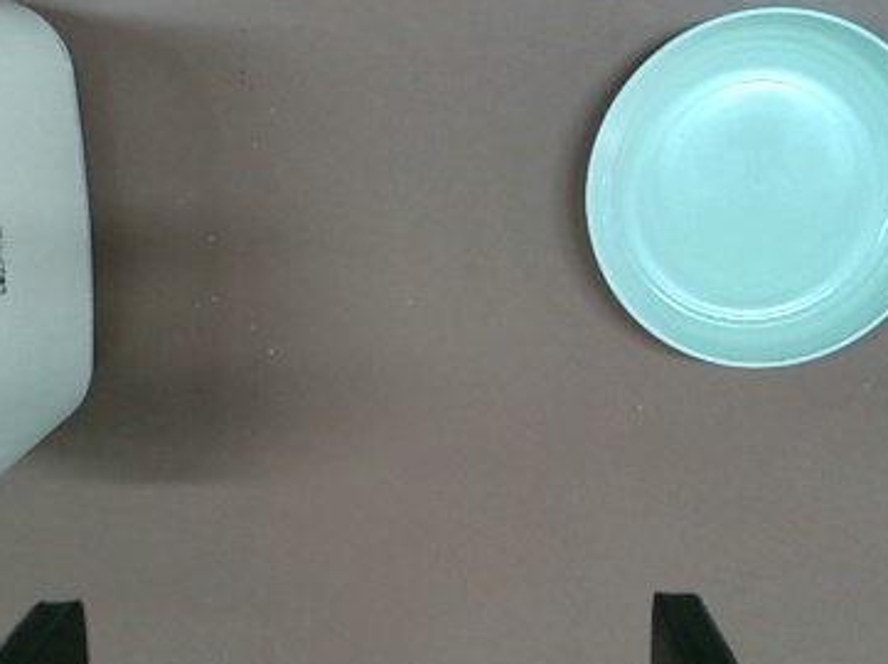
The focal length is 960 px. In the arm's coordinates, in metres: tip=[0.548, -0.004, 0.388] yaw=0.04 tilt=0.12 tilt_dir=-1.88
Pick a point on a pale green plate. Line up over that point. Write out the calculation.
Pale green plate: at (768, 161)
Spot straight below the gripper: (445, 230)
Error right in the image ≈ 0.183 m
Error up in the image ≈ 0.038 m
Image right, in the arm's axes = (cos(yaw), sin(yaw)) = (cos(0.04), sin(0.04)) = (0.999, 0.040)
Image up, in the arm's axes = (-sin(yaw), cos(yaw)) = (-0.040, 0.999)
Move = error right × image right + error up × image up = 0.183 × (0.999, 0.040) + 0.038 × (-0.040, 0.999) = (0.181, 0.045) m
Target = tip + move = (0.548, -0.004) + (0.181, 0.045) = (0.729, 0.041) m
Length of the move = √(0.181² + 0.045²) = 0.187 m
Lined up before moving (within 0.02 m)? 0.187 ≥ 0.02, so no
